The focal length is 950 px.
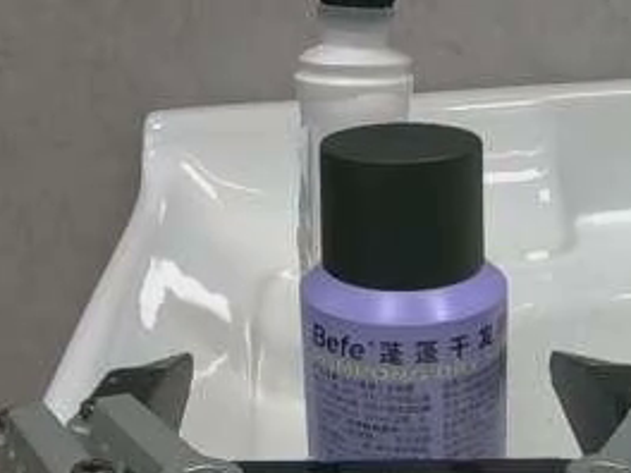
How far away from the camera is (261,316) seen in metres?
0.409

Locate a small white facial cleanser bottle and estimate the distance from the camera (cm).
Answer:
(352, 80), 30.0 cm

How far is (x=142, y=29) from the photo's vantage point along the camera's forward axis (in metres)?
0.493

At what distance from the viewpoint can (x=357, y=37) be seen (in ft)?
0.986

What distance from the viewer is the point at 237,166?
0.479 m

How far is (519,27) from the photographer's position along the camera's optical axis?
0.502 meters

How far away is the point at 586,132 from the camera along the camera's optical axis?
495 mm

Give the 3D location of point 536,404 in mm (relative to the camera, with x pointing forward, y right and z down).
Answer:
(399, 93, 70)

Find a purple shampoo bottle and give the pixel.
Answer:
(407, 342)

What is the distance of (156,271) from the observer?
0.379 metres

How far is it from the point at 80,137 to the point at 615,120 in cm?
28.9

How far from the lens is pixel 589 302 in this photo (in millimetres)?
423

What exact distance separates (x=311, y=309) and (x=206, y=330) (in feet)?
0.591

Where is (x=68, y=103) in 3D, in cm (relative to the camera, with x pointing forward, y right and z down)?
(50.4, -13.3, -7.2)
